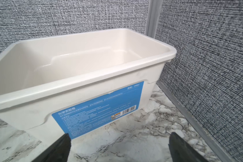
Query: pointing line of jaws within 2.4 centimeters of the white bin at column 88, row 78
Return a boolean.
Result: False
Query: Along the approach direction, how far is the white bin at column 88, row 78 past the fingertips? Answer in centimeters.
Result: About 5.8 centimeters.
